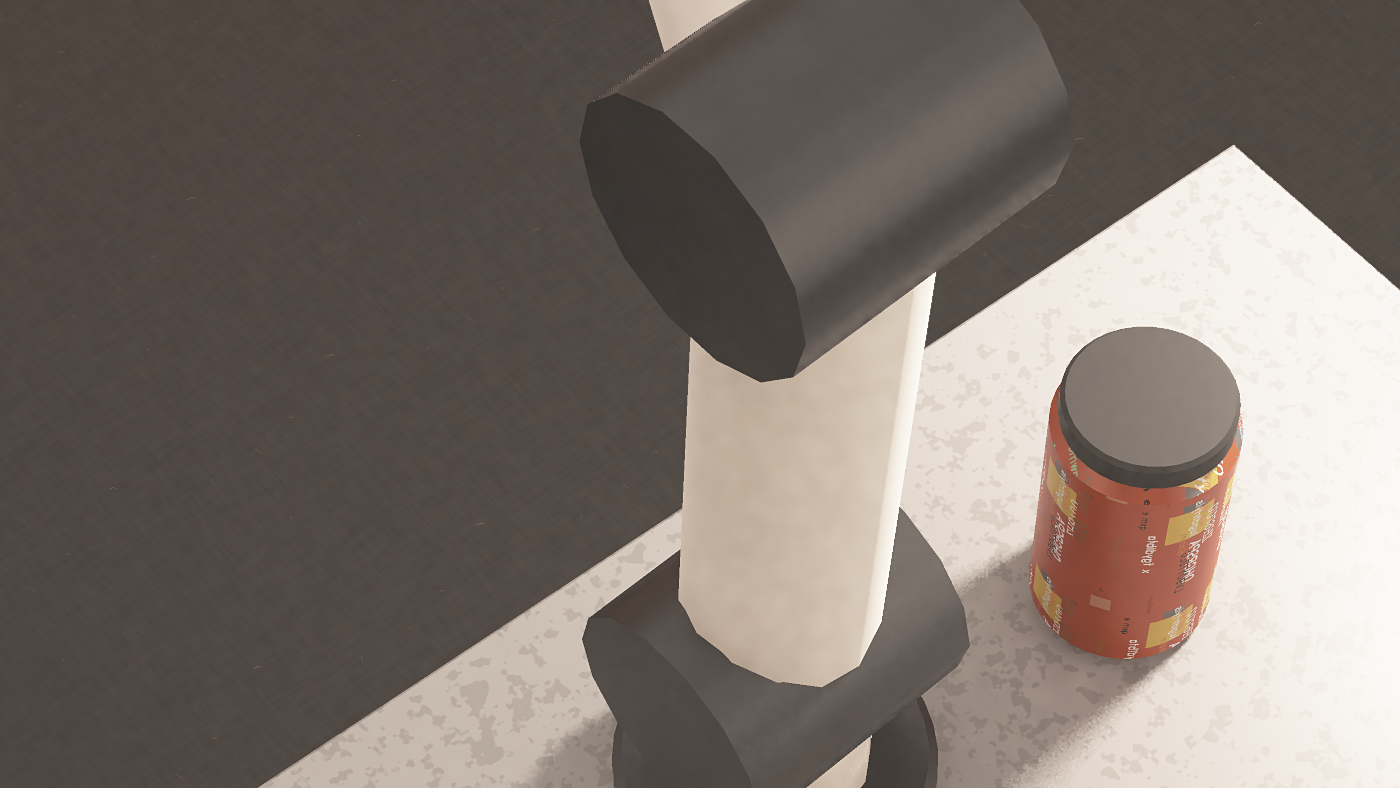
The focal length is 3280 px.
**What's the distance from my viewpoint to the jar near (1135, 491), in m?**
1.33 m

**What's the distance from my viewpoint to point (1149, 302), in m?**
1.55 m

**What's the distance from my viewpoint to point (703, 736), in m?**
1.26 m

